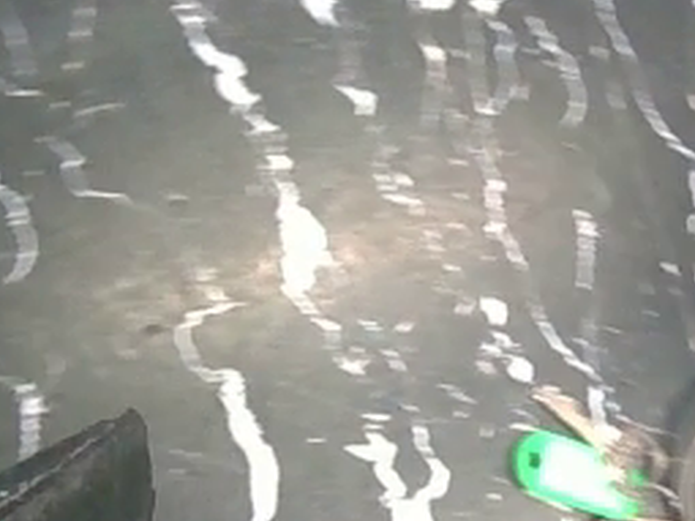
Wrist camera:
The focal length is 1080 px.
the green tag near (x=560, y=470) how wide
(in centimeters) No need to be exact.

2

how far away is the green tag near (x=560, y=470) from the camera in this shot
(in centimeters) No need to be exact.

36

